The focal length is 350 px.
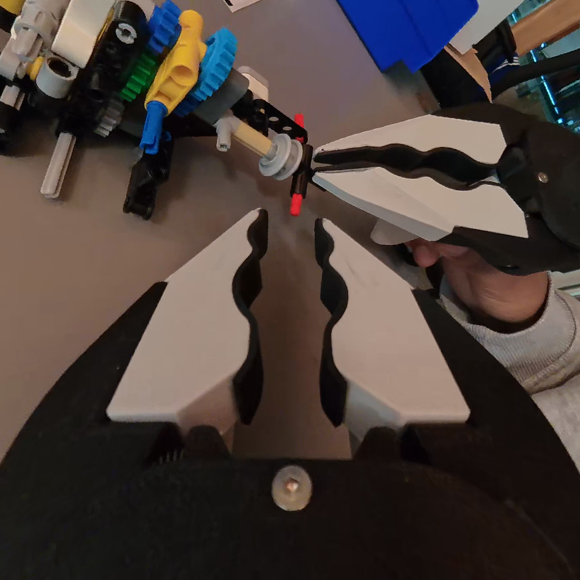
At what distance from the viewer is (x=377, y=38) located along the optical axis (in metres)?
0.33

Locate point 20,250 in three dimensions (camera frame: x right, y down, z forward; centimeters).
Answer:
(-7.9, -1.3, 10.3)

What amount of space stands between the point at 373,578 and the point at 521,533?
21 millimetres

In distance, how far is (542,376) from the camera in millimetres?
275

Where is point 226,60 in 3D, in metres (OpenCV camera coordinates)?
(-0.019, -0.068, 0.095)

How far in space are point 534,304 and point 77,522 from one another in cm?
26.9

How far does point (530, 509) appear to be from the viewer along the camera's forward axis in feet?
0.18

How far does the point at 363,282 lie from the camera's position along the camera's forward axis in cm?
9.6

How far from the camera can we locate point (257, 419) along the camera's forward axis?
0.15 metres

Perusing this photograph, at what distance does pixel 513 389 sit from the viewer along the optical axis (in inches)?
2.78

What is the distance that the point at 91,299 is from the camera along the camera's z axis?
114mm

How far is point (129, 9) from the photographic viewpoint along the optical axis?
8.0 cm

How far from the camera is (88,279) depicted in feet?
0.37

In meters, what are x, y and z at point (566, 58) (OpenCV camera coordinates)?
(1.290, -1.084, 1.464)
